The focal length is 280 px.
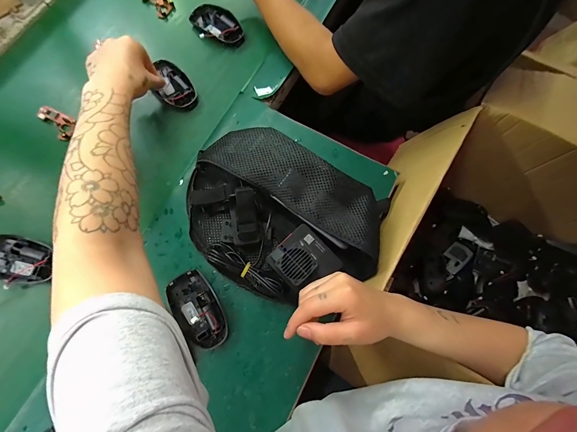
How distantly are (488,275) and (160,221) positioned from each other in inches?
27.89

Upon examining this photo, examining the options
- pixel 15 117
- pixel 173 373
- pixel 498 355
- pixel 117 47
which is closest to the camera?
pixel 173 373

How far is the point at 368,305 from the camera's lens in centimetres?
28.6

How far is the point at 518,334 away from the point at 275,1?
1.934ft

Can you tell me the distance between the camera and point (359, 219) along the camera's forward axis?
371mm

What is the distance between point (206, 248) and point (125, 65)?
0.257 meters

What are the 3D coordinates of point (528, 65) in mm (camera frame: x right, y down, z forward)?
(884, -554, 1036)

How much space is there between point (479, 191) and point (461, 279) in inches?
8.08

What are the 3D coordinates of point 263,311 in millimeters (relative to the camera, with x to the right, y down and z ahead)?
(-34, 133, 390)

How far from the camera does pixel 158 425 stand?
15.1cm

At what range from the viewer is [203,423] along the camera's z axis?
0.567ft

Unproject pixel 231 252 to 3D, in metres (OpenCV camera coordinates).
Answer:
(-0.078, 0.050, 0.384)

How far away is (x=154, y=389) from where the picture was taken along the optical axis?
0.163 meters

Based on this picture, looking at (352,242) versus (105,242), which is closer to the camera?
(105,242)

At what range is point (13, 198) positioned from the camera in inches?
19.83

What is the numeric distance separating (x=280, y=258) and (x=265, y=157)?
13.6 centimetres

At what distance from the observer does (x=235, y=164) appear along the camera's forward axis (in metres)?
0.380

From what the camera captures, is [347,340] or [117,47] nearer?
[347,340]

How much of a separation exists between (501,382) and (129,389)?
15.44 inches

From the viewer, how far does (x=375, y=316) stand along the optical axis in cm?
28.6

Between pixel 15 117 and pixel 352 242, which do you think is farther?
pixel 15 117

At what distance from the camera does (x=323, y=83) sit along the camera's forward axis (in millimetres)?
460

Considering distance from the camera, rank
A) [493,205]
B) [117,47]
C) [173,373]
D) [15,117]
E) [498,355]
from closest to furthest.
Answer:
1. [173,373]
2. [498,355]
3. [117,47]
4. [15,117]
5. [493,205]
